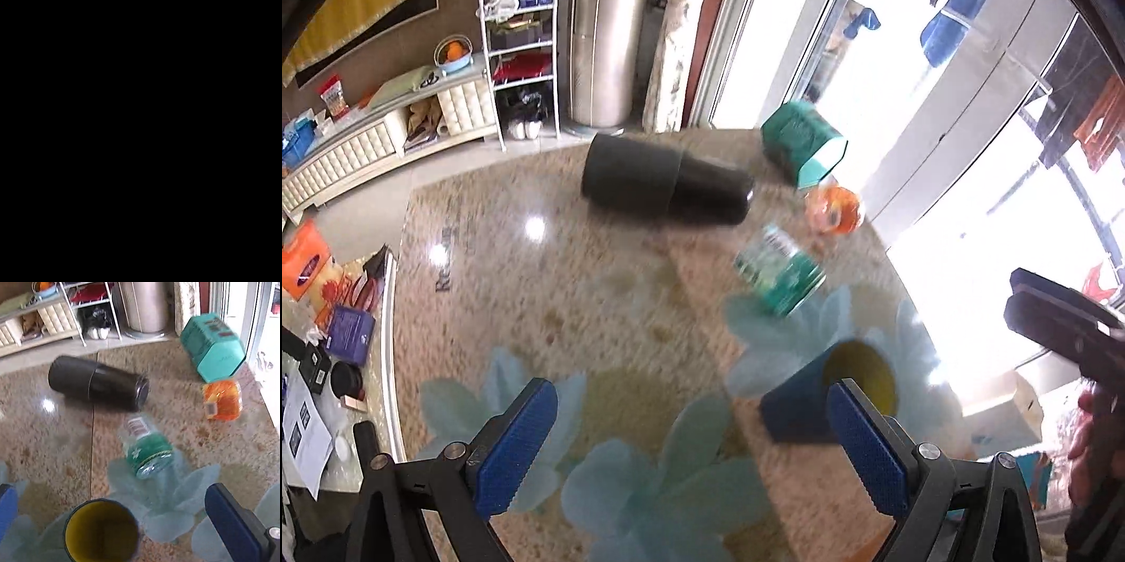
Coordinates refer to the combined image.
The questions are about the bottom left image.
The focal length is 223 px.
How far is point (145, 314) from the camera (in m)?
1.624
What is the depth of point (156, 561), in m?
0.255
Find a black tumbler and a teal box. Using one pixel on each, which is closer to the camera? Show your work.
Black tumbler: pixel (98, 389), depth ≈ 36.5 cm
Teal box: pixel (213, 350), depth ≈ 32.8 cm
Compare the depths: 32.8 < 36.5
Answer: teal box
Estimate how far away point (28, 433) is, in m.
0.426
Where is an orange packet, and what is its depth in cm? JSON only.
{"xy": [222, 400], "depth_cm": 30.3}
